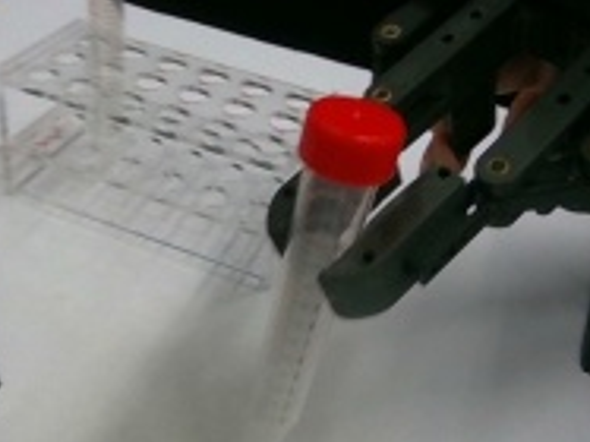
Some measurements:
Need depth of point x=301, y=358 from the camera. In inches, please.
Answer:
7.0 inches
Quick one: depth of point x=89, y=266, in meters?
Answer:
0.328 meters
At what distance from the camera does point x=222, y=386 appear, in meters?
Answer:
0.287 meters
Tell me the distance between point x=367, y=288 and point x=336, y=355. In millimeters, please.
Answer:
160 millimeters
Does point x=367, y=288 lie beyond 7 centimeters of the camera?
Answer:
Yes
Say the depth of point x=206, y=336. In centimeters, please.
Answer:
30.7 centimeters
